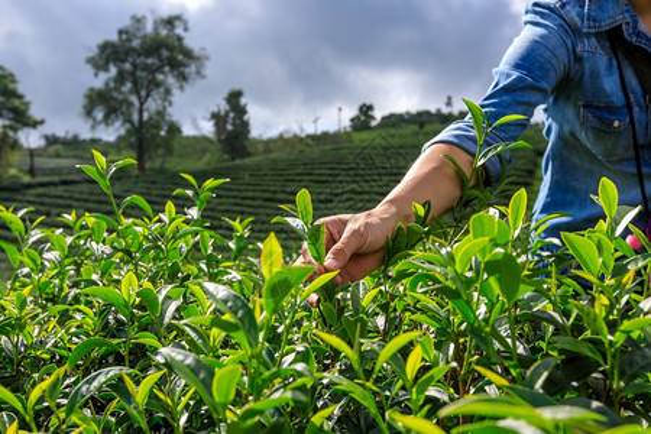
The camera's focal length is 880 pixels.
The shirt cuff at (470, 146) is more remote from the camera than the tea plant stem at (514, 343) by 608 millimetres.
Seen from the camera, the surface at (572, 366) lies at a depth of 894 millimetres.
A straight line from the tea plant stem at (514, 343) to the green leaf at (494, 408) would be 161 millimetres long.
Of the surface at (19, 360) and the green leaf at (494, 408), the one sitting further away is the surface at (19, 360).
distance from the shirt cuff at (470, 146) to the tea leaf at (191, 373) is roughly 804 millimetres
